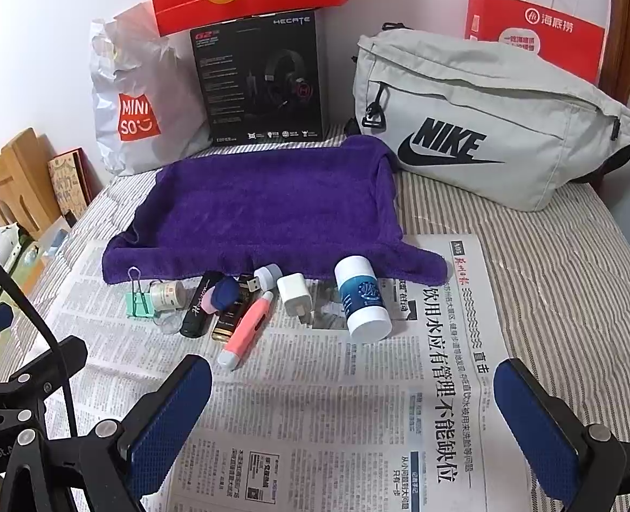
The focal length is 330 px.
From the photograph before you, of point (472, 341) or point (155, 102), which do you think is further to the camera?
point (155, 102)

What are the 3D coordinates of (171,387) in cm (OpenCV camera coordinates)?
(-4.3, 3.8, 8.5)

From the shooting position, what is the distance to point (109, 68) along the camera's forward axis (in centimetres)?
37.1

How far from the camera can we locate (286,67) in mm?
463

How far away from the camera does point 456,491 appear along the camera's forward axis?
6.97 inches

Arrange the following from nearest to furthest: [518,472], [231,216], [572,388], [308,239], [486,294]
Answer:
[518,472] < [572,388] < [486,294] < [308,239] < [231,216]

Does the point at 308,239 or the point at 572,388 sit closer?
the point at 572,388

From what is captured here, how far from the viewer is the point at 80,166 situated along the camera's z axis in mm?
744

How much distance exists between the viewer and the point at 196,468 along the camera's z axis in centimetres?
20.9

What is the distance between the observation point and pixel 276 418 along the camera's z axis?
23.4 centimetres

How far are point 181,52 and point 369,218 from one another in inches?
18.48

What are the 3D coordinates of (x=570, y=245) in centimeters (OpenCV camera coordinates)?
(32.2, -1.5, 32.9)

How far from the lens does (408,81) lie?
386 mm

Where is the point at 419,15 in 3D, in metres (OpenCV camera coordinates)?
(0.164, -0.415, 0.440)

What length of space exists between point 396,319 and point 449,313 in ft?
0.16

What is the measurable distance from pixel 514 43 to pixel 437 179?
259mm

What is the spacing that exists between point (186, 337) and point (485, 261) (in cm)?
32.0

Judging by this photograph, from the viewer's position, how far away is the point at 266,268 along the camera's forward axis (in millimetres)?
322

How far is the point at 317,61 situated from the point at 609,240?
1.664 feet

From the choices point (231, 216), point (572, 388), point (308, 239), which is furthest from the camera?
point (231, 216)

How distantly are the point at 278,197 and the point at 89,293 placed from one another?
0.943 feet

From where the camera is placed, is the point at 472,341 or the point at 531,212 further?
the point at 531,212

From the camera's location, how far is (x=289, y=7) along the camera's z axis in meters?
0.39
